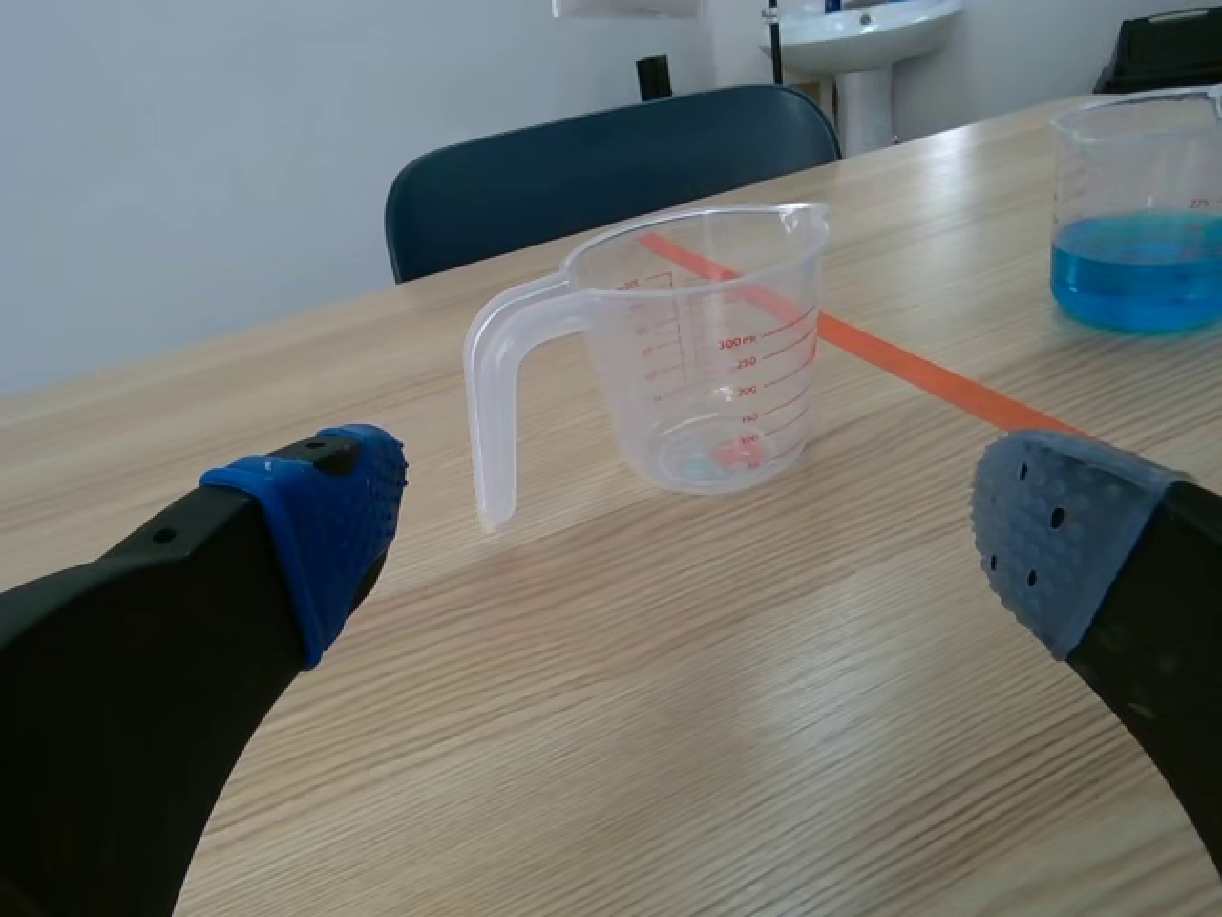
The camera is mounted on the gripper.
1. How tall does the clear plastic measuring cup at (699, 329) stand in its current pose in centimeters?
Roughly 8.9 centimeters
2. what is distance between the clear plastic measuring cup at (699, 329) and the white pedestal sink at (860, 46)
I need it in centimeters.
Roughly 162.3 centimeters
